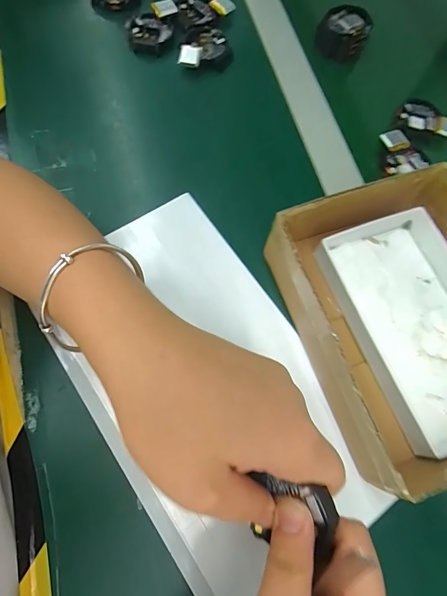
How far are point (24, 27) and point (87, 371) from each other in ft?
1.34

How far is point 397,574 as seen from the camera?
0.775ft

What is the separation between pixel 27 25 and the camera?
39.6 centimetres

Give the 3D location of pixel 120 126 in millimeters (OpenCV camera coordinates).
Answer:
(-102, -169, 343)

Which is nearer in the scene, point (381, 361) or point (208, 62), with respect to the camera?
point (381, 361)

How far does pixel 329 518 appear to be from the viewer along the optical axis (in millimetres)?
155

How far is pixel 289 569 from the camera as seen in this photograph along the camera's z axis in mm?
147

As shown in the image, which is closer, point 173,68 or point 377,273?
point 377,273

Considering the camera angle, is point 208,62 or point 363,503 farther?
point 208,62

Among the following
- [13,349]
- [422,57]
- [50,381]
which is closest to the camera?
[13,349]

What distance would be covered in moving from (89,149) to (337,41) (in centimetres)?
29.5

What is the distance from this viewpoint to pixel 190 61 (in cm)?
36.4

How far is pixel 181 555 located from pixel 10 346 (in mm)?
195

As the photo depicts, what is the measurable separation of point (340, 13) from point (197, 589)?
55.7cm

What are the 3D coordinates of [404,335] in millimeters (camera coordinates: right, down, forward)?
(144, 30, 279)

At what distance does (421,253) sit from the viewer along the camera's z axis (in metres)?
0.31

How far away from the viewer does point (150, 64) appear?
1.219 ft

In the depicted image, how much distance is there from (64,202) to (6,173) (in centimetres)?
3.7

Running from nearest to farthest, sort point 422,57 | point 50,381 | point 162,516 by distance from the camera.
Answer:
point 162,516
point 50,381
point 422,57

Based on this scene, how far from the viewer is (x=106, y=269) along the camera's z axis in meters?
0.18

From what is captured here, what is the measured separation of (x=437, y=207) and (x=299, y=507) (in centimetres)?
27.2

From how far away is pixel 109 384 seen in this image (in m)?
0.15

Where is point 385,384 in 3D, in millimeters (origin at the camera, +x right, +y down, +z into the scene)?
(127, 68, 273)
